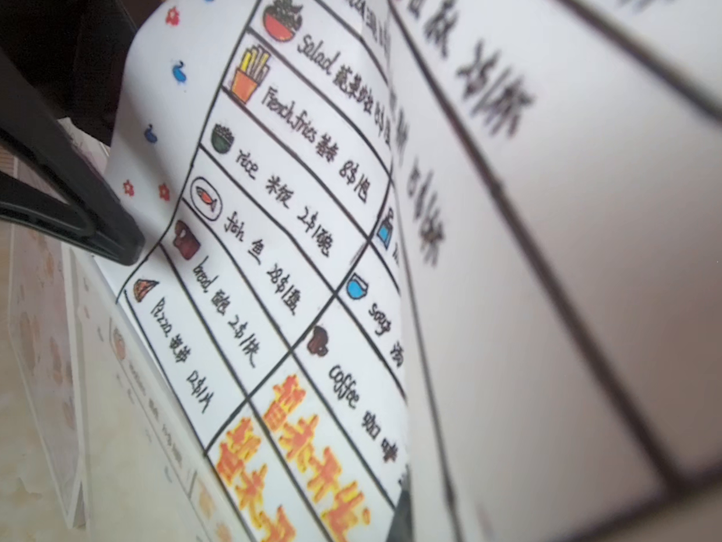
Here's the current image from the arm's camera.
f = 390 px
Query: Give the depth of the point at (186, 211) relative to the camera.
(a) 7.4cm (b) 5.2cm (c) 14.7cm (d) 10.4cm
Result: c
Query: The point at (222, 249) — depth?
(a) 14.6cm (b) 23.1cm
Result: a
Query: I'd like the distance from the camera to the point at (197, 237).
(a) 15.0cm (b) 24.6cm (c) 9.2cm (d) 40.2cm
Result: a
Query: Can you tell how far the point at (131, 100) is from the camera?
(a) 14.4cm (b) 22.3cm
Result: a
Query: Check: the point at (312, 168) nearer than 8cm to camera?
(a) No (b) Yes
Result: a
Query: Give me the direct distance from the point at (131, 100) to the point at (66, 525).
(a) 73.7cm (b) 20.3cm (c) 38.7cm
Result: c
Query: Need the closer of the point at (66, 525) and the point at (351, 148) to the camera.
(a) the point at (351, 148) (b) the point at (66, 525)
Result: a
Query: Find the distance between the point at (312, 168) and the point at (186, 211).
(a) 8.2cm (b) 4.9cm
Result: b
